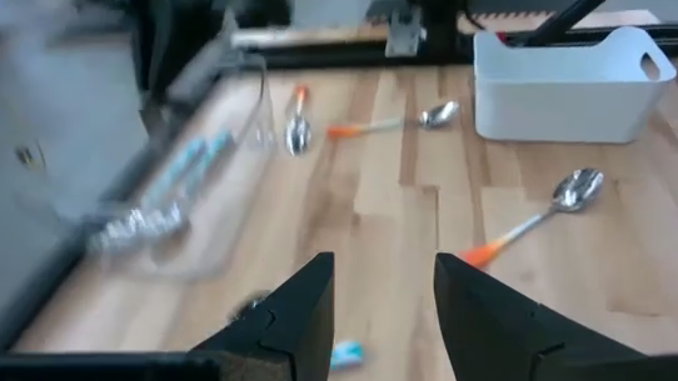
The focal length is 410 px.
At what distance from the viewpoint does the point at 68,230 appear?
0.435 metres

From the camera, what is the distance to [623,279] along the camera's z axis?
1.069ft

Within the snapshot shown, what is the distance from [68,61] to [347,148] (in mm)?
3583

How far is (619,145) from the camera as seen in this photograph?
1.464 ft

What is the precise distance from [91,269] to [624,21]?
2.747 feet

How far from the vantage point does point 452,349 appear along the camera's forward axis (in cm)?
9.0

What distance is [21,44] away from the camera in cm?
362.5

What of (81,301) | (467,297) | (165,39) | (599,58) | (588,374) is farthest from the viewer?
(599,58)

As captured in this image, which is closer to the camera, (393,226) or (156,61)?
(156,61)

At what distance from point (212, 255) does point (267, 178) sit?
0.397 feet

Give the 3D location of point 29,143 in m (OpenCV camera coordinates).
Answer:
(-1.792, -0.274, 2.375)

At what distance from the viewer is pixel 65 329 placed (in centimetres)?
36.6

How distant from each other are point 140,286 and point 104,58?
342.2 cm

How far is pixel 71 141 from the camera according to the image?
7.659 feet

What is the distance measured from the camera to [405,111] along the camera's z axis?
0.552 metres

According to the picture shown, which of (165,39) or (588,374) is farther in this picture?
(165,39)

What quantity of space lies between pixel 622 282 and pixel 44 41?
14.926 feet

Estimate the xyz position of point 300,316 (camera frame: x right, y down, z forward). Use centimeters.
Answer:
(-0.6, 2.2, 6.9)

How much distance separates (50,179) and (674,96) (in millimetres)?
2470

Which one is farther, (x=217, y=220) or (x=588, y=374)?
(x=217, y=220)

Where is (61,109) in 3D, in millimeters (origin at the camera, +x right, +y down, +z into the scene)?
(-1788, -524, 2649)

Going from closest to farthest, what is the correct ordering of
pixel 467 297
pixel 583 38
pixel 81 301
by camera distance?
pixel 467 297
pixel 81 301
pixel 583 38

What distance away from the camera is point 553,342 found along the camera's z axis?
0.059 metres
